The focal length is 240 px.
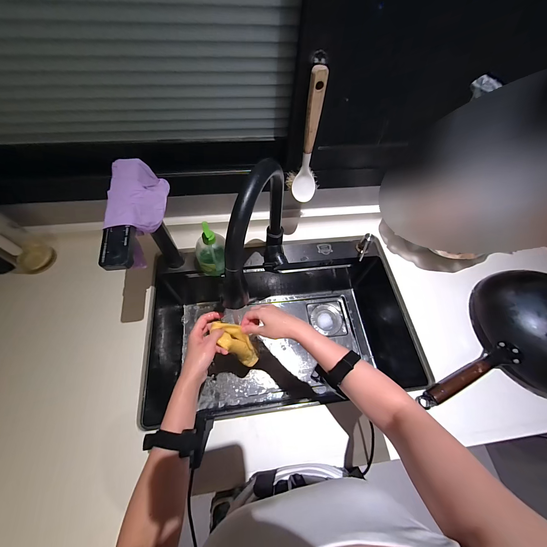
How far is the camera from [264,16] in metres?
0.385

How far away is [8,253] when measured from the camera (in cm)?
53.7

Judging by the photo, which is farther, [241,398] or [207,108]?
[241,398]

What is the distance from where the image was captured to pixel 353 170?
25.22 inches

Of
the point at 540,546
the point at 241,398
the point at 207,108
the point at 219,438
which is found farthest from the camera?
the point at 241,398

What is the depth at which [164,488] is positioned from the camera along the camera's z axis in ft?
1.087

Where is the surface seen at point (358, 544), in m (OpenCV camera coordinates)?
(0.068, 0.216, 0.194)

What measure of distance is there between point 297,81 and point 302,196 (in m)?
0.215

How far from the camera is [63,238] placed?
66.0cm

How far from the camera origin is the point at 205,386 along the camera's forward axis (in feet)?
2.395

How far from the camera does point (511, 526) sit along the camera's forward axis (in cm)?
18.6

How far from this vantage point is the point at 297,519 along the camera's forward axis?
8.87 inches

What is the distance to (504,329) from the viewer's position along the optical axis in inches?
22.71

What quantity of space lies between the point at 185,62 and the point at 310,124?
0.267 meters

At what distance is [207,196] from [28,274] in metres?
0.493

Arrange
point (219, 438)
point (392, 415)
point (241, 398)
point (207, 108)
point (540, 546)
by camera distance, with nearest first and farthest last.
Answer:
point (540, 546) < point (392, 415) < point (219, 438) < point (207, 108) < point (241, 398)

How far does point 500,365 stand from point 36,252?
3.878 feet

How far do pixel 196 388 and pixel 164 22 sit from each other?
0.631 meters

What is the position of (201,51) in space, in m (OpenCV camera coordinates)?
(-0.133, -0.409, 0.447)

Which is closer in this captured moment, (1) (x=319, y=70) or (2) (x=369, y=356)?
(1) (x=319, y=70)

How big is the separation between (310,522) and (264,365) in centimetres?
54.9

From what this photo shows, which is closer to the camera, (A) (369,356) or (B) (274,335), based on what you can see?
(B) (274,335)

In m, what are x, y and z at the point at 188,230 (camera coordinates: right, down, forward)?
(-0.243, -0.123, 0.696)
